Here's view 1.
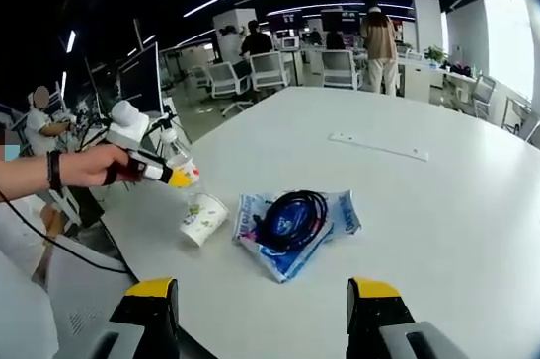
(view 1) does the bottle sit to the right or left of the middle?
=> left
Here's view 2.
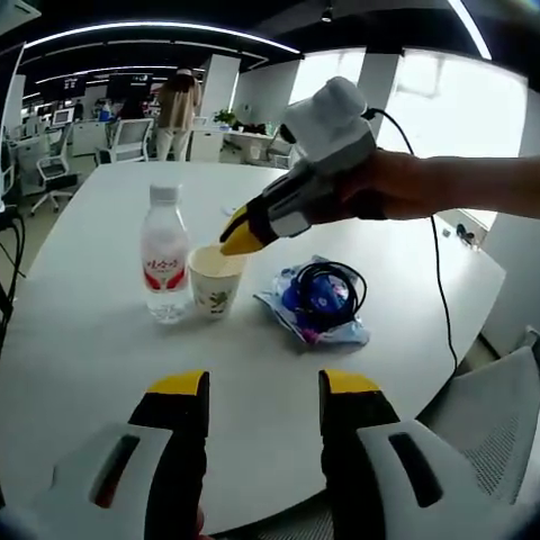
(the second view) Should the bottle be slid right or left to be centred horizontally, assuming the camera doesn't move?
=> right
